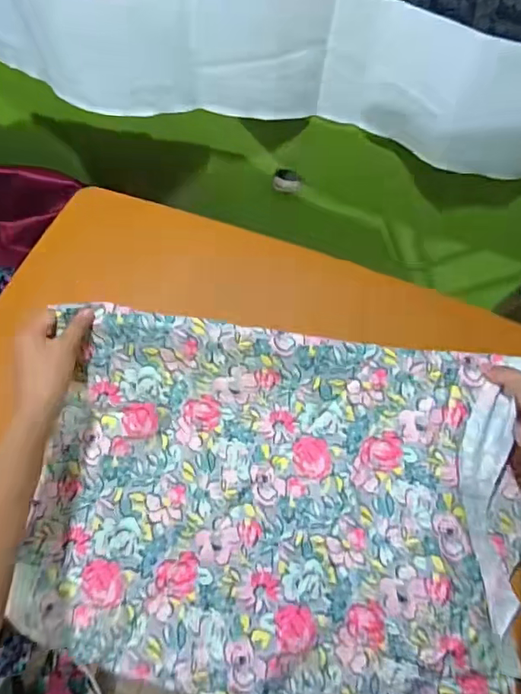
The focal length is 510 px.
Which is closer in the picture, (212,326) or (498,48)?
(212,326)

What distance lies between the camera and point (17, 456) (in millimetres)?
398

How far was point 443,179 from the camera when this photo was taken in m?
1.091

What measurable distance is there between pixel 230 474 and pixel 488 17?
2.109ft

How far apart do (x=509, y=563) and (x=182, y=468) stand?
359mm

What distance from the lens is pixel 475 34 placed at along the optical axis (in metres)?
0.658

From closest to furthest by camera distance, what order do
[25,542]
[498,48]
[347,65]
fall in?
[25,542], [498,48], [347,65]

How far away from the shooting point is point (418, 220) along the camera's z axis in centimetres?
116.4

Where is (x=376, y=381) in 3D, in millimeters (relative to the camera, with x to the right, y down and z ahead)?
(121, 35, 545)

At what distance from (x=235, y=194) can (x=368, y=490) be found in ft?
2.989

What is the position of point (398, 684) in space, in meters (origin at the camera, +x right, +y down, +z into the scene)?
(0.123, 0.305, 0.484)

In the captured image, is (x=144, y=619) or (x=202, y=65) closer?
(x=144, y=619)

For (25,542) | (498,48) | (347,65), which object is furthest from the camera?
(347,65)

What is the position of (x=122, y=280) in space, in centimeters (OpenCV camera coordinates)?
(-21.6, -10.5, 78.2)

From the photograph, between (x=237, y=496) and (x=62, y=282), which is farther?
(x=62, y=282)

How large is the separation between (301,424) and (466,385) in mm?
175

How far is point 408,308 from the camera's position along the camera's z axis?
31.67 inches

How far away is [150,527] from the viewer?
0.549 meters

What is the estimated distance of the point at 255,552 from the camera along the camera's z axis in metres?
0.546

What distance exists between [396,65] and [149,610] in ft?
2.552

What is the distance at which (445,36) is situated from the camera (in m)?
0.677

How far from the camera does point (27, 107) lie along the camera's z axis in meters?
1.097

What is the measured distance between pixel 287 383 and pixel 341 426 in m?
0.075
